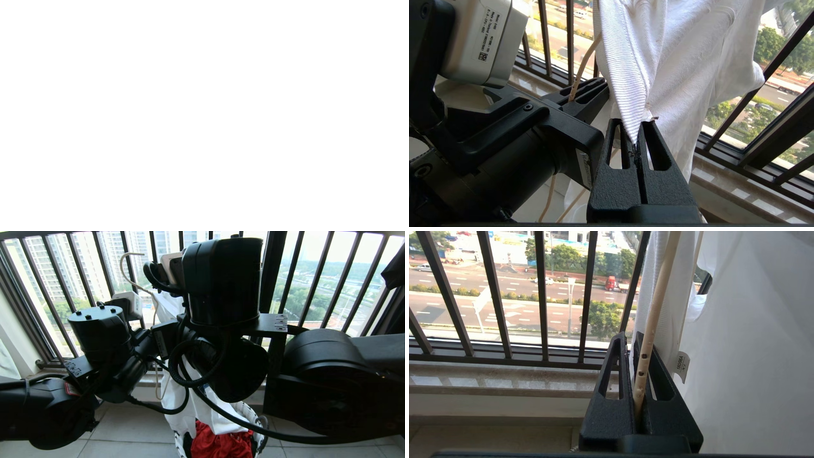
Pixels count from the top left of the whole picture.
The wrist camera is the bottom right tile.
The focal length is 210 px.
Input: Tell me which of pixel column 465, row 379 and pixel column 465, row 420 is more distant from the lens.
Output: Pixel column 465, row 420.
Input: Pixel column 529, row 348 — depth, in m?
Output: Roughly 0.824 metres.
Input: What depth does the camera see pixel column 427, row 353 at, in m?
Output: Roughly 0.726 metres.
